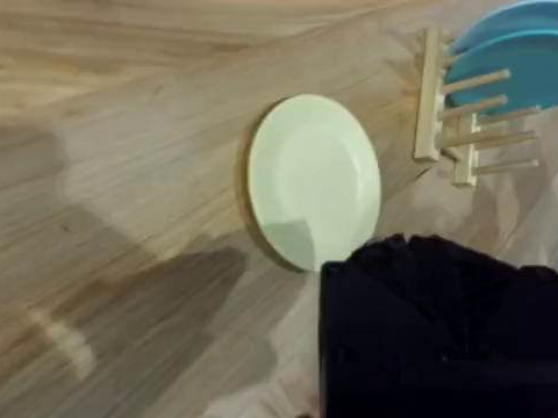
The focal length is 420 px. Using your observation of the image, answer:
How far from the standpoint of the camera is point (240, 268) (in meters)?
0.238

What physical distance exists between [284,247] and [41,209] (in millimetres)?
125

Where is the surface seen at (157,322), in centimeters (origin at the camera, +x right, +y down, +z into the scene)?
(-5.8, 5.4, 20.7)

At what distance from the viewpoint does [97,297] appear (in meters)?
0.191

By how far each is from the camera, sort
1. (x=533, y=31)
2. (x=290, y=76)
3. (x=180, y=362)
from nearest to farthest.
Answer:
(x=180, y=362)
(x=290, y=76)
(x=533, y=31)

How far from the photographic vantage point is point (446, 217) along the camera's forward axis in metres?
0.378

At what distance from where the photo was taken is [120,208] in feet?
0.657

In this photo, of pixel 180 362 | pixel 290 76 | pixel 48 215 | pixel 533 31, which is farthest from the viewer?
pixel 533 31

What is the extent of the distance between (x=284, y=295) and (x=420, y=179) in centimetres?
17.2

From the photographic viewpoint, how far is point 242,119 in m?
0.245

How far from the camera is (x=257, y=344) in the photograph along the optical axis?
0.793 feet

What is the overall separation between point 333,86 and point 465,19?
0.749ft

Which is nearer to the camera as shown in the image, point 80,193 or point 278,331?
point 80,193

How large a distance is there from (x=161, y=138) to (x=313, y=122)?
101 millimetres

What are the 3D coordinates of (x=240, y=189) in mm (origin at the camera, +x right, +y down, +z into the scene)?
(-22, -11, 242)

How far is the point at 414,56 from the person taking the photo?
14.19 inches

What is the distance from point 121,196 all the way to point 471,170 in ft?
1.018

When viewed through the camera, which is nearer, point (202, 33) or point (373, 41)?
point (202, 33)

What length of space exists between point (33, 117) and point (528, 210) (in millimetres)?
515

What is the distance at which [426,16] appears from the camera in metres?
0.377

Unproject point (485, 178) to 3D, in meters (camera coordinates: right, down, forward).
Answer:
(0.217, -0.032, 0.431)

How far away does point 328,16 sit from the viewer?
29.7 centimetres

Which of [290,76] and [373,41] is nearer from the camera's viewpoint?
[290,76]
